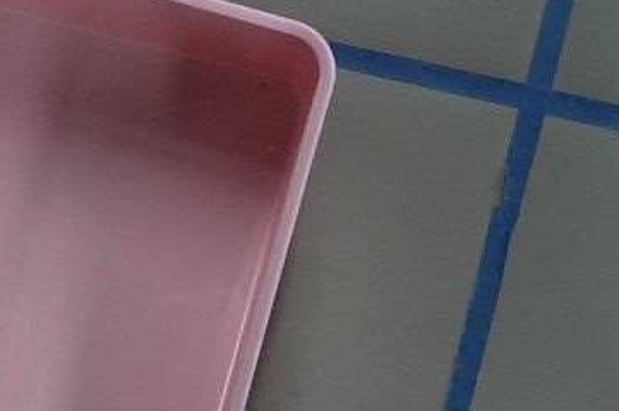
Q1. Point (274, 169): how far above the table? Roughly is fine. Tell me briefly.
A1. Point (274, 169) is 0 inches above the table.

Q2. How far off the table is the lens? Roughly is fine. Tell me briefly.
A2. The camera is 13 inches above the table.

